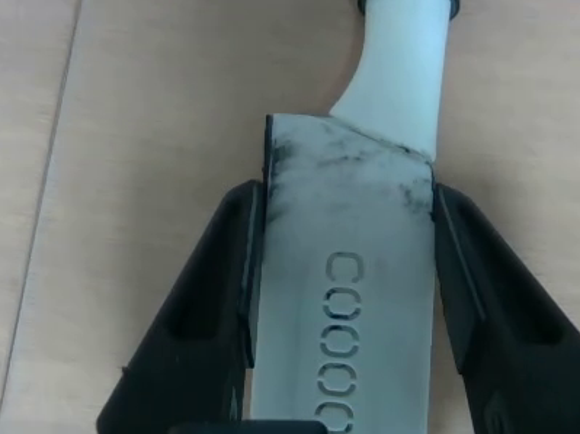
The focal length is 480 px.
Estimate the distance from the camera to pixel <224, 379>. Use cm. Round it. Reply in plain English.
The camera is separated from pixel <224, 379> by 7 cm.
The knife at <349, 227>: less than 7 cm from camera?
no
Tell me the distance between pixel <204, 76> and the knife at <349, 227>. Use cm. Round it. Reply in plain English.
The estimated distance from the knife at <349, 227> to pixel <204, 76> is 6 cm.
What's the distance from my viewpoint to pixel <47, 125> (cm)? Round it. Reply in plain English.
The distance from the camera to pixel <47, 125> is 14 cm.
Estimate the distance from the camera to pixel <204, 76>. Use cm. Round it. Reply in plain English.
From the look of it, pixel <204, 76> is 14 cm from the camera.
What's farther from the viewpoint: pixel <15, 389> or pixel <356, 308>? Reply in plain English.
Between pixel <15, 389> and pixel <356, 308>, the one lying at greater depth is pixel <15, 389>.
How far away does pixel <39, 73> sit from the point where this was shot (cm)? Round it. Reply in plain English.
Looking through the camera, pixel <39, 73> is about 14 cm away.
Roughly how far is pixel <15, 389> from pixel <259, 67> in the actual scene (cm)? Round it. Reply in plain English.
The distance of pixel <15, 389> from pixel <259, 67> is about 12 cm.
